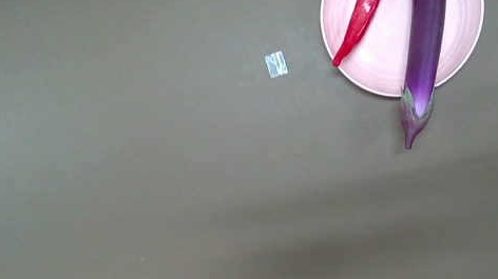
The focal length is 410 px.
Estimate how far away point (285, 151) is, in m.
0.56
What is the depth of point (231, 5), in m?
0.54
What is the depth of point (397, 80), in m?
0.53
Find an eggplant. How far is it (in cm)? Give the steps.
Pixel: (424, 7)
Opposite edges: (409, 41), (441, 44)
Size in the image = √((441 − 409)² + (44 − 41)²) = 32 px
Real size ≈ 3.6 cm
Distance = focal length × real size ÷ size in the image = 410 × 3.6 ÷ 32 = 46.1 cm
